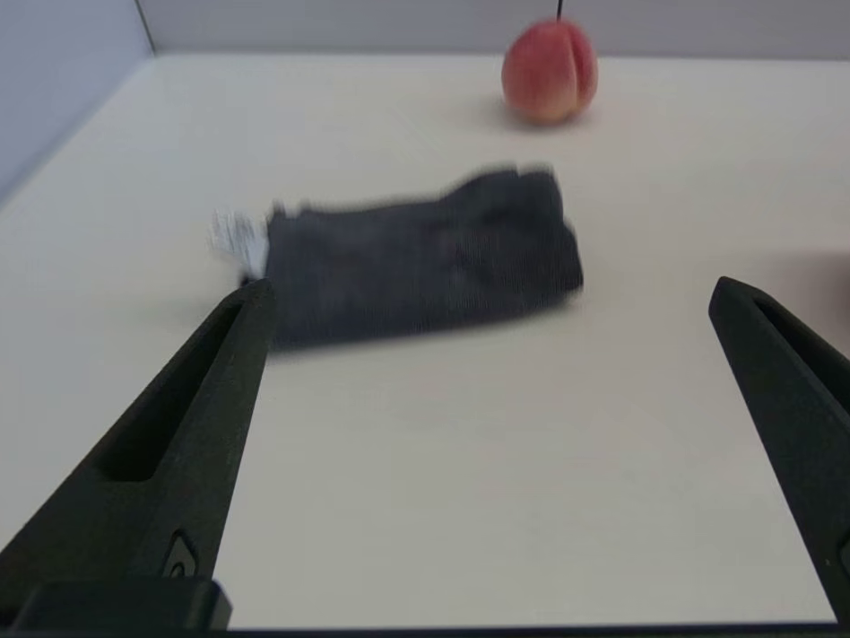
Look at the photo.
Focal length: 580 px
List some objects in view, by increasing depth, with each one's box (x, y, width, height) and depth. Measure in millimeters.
dark gray cloth: [265, 169, 318, 181], 318 mm
red peach: [502, 20, 96, 104], 441 mm

